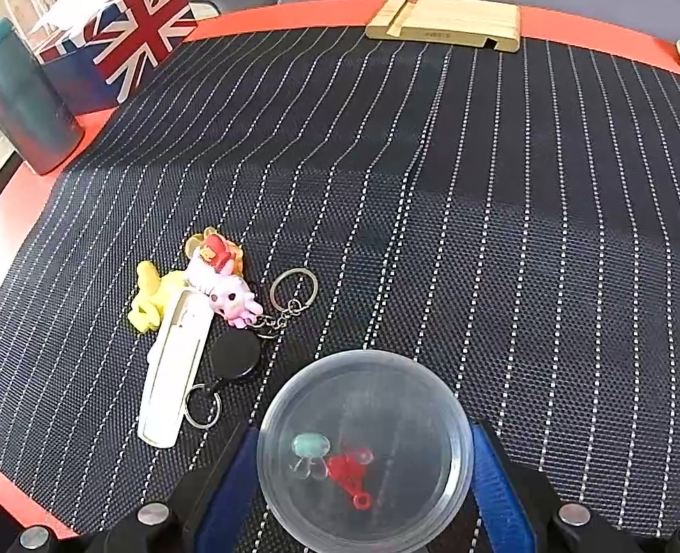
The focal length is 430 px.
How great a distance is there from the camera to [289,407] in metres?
0.118

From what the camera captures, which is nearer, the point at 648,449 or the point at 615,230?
the point at 648,449

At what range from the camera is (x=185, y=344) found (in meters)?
0.188

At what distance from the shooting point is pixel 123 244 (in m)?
0.251

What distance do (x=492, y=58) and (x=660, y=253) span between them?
0.658 feet

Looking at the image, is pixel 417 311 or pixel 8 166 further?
pixel 8 166

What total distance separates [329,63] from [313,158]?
0.124 meters

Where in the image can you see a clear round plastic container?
(396,403)

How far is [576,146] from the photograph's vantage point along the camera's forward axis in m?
0.227

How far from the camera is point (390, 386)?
11.7cm

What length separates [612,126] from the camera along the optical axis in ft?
0.765

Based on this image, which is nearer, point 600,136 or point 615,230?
point 615,230

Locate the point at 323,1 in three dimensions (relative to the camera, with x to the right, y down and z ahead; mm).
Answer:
(-21, -303, 403)

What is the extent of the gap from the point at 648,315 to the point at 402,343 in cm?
12.1

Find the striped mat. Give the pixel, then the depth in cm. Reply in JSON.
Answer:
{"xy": [570, 292], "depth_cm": 17.9}

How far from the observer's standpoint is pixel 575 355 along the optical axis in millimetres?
163

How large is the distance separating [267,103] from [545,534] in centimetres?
30.9

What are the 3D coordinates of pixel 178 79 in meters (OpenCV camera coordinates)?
(-0.154, -0.191, 0.359)

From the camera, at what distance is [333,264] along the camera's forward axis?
0.208 meters
